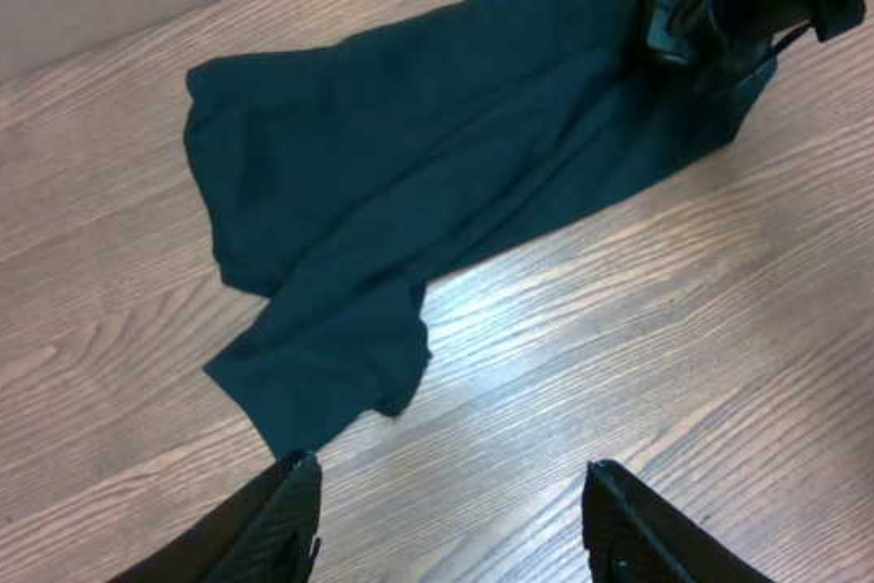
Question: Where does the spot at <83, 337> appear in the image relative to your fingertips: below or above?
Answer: In the image, the spot at <83, 337> is above the fingertips.

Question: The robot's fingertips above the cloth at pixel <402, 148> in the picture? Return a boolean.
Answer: False.

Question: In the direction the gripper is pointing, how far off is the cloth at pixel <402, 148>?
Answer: 0.413m or so.

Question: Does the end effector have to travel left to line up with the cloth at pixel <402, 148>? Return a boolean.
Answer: true

